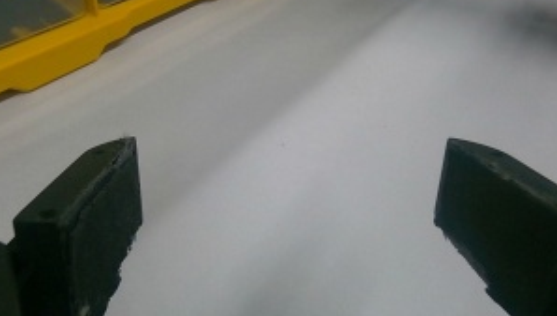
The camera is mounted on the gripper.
estimated 3D distance, the surface at 428,92 to the surface at 313,81: 9 centimeters
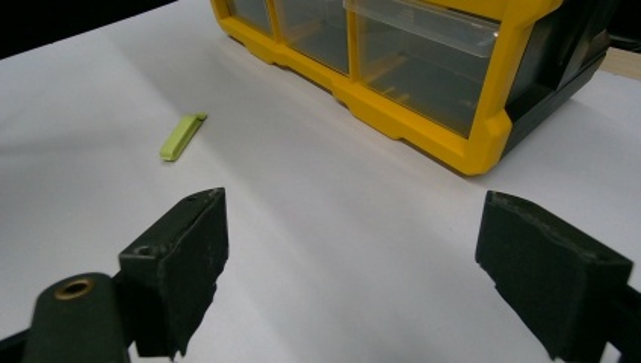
estimated 3D distance, the surface at 206,129 to the surface at 487,132: 24 centimeters
